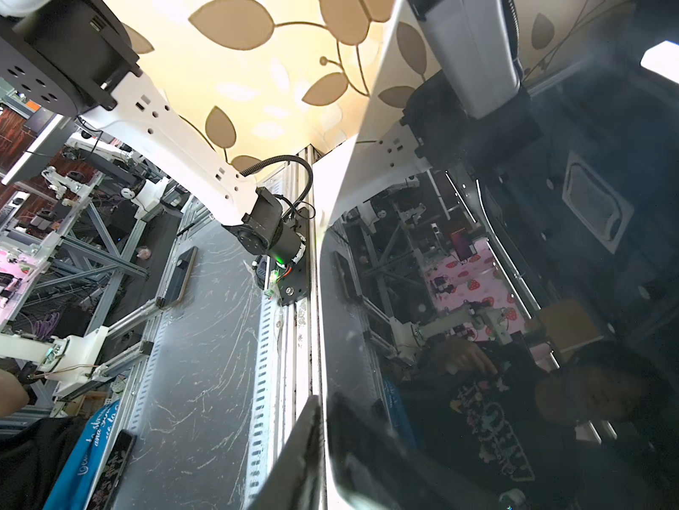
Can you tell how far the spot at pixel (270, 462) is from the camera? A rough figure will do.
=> ~39 centimetres
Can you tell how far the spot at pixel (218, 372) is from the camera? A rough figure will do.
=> ~54 centimetres
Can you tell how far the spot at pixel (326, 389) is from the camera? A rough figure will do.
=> ~40 centimetres
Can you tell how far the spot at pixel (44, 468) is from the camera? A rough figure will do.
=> ~81 centimetres
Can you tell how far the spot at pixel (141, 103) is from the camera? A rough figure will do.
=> ~31 centimetres
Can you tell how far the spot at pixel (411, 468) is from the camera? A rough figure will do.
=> ~30 centimetres
